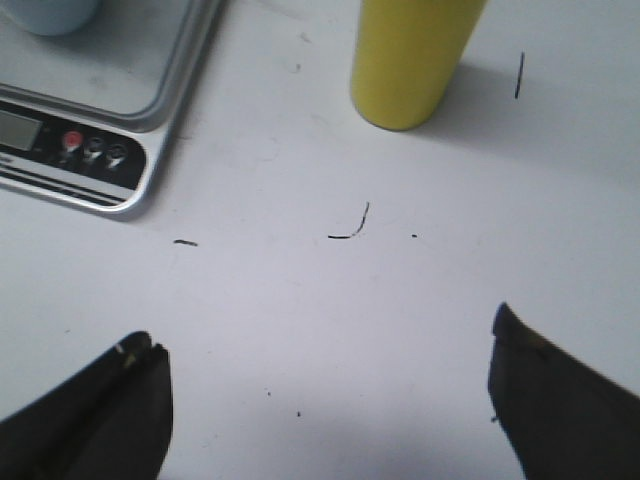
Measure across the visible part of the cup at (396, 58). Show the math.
True size ≈ 5.8 cm
Opposite edges: (355, 53), (454, 67)
Apparent size = √((454 - 355)² + (67 - 53)²) = 100 px
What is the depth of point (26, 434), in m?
0.073
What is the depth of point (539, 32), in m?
0.372
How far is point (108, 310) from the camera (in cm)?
30.4
